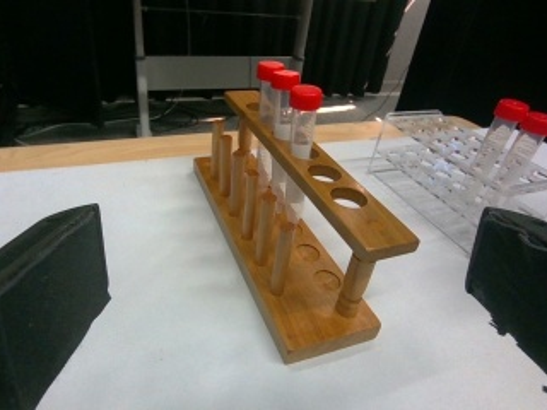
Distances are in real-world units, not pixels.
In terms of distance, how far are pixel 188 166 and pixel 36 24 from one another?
1.53 m

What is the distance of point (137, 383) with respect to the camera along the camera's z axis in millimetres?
202

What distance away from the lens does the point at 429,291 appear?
0.979ft

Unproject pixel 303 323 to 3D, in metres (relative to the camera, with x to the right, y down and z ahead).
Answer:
(0.018, 0.075, 0.235)

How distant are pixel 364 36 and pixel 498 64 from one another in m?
1.30

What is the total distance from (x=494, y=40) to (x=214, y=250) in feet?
4.64

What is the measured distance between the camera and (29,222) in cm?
29.5

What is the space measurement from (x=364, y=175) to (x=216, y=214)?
0.20 metres

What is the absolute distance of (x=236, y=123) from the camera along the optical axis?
2.04 meters

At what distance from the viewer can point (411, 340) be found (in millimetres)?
256

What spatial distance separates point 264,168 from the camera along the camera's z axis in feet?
1.11

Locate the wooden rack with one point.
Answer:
(299, 231)

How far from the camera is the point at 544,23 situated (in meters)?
1.12

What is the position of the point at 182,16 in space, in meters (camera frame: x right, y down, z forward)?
(-0.455, -0.937, 1.812)

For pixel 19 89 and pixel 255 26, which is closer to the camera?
pixel 19 89

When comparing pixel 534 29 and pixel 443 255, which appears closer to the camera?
pixel 443 255

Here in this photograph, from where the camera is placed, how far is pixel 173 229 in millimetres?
314

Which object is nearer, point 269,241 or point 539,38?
point 269,241
